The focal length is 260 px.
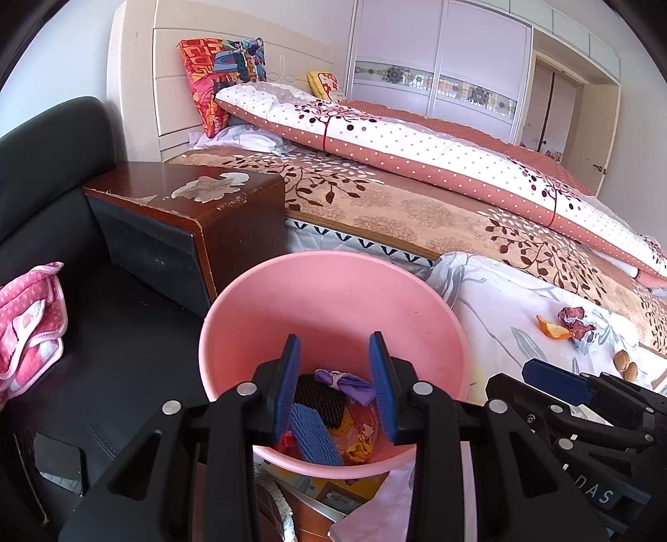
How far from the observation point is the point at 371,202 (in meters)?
0.45

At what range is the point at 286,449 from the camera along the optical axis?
8.80 inches

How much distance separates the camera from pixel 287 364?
0.10 m

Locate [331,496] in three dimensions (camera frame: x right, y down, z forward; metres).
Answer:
(-0.004, 0.302, 0.254)

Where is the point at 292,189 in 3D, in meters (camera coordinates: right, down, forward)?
(-0.081, -0.166, 0.477)

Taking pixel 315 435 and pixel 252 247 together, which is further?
pixel 252 247

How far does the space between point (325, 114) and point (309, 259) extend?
18.87 inches

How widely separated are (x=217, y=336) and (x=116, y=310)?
356 millimetres

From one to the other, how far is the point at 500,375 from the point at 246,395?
0.412 ft

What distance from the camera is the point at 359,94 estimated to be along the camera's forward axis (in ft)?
6.95

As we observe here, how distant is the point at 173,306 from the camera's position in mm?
385

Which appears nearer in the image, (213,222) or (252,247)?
(213,222)

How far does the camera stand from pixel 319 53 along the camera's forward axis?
49.24 inches

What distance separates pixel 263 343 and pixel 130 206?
0.942 ft

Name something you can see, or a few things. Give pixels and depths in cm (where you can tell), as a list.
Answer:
- dark sofa (104, 333)
- pink bin (333, 300): 31.0 cm
- purple scrap (346, 381): 34.9 cm

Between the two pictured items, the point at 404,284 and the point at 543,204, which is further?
the point at 543,204

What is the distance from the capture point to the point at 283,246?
1.451ft

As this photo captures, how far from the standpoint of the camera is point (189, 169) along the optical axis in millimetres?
389
